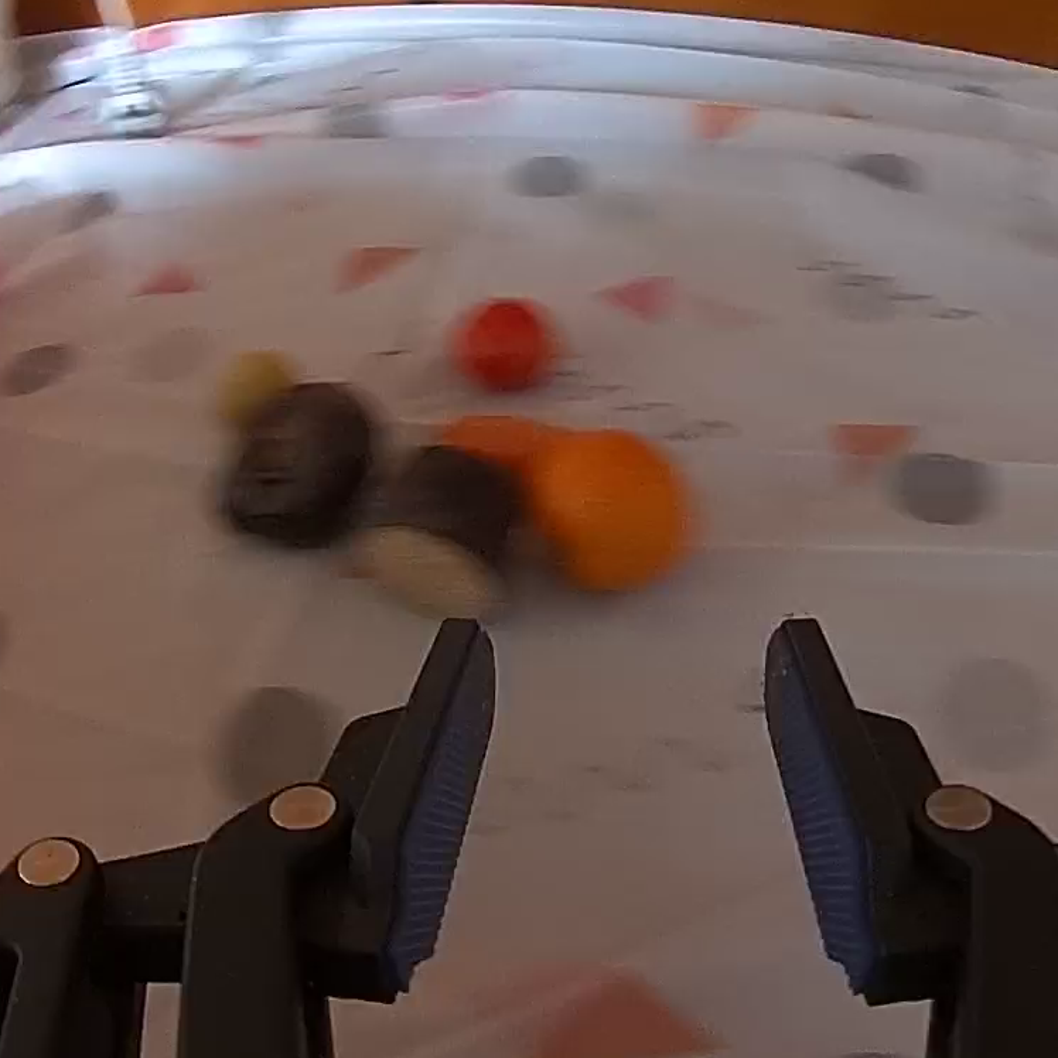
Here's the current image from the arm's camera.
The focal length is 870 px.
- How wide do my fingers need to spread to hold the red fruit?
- ~1.3 inches.
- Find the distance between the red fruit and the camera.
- ~10.0 inches.
